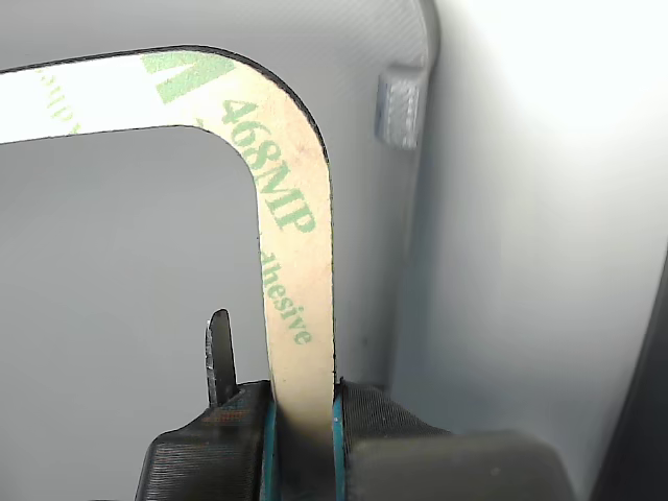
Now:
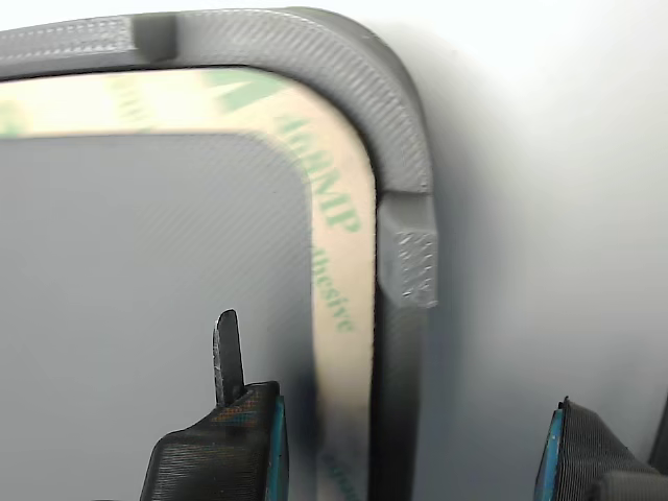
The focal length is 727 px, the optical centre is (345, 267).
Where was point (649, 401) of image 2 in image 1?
[632, 323]
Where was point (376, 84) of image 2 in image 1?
out of view
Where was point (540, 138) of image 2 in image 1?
[537, 63]
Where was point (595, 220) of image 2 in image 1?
[585, 142]
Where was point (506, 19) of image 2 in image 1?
out of view
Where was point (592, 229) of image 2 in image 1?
[582, 149]
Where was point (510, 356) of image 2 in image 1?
[503, 260]
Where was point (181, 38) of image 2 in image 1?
out of view
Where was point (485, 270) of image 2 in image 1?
[484, 177]
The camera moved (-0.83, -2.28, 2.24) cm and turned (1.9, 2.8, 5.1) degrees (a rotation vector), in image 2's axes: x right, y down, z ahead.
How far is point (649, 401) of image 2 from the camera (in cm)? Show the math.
Match in image 1: (632, 323)
Lens distortion: too large to triangulate
Depth ≈ 19.3 cm
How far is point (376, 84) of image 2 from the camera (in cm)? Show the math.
Match in image 1: out of view, so can't triangulate
Depth ≈ 11.4 cm
